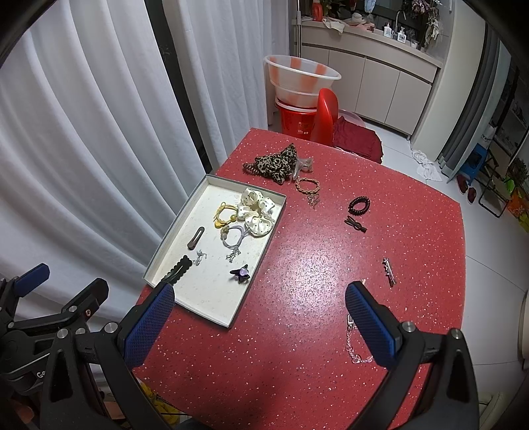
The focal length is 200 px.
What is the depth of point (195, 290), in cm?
37.2
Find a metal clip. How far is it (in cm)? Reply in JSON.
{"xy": [384, 260], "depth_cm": 36.8}
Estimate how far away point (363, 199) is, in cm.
43.8
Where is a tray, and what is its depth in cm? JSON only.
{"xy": [206, 290], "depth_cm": 37.1}
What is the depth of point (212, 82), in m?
0.562
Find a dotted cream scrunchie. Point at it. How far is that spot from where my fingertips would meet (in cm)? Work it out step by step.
Where the fingertips would meet: pixel (260, 282), depth ≈ 12.9 cm
Dotted cream scrunchie: pixel (254, 209), depth ≈ 43.7 cm
Forward = object depth - fingertip depth = 43.7 - 12.9 = 30.8 cm
Right of the fingertips ≈ -1.1 cm
Down from the fingertips ≈ -7.1 cm
Distance = √(forward² + right² + down²) = √(30.8² + (-1.1)² + (-7.1)²) = 31.6 cm
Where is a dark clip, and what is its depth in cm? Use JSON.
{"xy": [197, 236], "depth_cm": 42.4}
